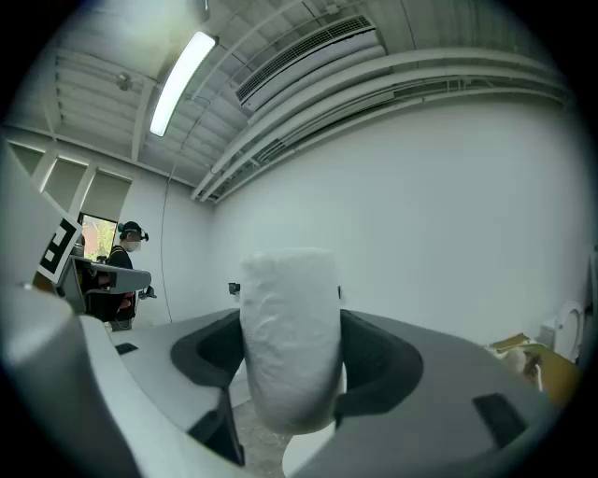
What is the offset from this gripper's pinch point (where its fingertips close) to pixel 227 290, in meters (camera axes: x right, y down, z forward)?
(-0.972, 0.643, 1.662)

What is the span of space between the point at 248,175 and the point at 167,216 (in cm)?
141.6

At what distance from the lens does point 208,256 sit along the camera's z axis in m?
2.224

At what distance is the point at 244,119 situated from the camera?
1.276 metres

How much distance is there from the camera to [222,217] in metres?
2.166

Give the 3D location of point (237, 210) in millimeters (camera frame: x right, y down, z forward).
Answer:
(-878, -434, 1926)

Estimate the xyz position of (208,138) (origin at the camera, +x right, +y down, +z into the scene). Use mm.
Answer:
(-1163, -1325, 1413)

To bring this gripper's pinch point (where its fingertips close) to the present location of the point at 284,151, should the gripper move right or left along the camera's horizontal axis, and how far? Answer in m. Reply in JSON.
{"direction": "left", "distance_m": 0.156}

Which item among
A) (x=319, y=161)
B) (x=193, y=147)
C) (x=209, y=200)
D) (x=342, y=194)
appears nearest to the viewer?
(x=342, y=194)

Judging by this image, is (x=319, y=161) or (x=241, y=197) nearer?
(x=319, y=161)

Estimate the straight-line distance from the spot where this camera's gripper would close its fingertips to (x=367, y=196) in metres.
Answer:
1.066

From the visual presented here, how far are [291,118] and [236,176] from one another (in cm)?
147.6

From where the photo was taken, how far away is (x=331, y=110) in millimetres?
1049

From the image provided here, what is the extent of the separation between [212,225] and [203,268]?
0.791m

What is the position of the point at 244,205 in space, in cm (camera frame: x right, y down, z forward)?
(-74.9, -48.0, 185.2)

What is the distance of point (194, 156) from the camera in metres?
1.604

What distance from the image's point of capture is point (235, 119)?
1259 mm

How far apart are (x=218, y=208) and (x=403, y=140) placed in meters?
2.771

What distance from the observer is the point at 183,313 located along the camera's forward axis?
164.8 centimetres

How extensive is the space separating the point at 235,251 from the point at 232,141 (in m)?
1.454

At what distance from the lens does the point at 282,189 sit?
148.2 cm

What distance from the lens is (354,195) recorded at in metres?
1.018

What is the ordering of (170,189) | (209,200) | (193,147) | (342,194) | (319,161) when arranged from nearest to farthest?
(342,194) < (319,161) < (193,147) < (170,189) < (209,200)

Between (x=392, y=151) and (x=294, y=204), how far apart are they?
97.5 cm

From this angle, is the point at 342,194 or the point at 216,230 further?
the point at 216,230

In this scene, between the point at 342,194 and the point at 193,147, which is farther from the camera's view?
the point at 193,147

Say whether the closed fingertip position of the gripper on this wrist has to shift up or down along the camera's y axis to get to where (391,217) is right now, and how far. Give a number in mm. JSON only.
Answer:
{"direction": "up", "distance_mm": 210}
